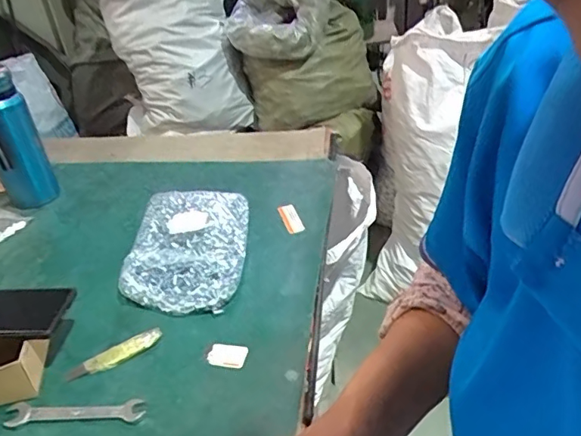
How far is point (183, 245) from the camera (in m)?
0.705
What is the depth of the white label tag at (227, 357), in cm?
58.4
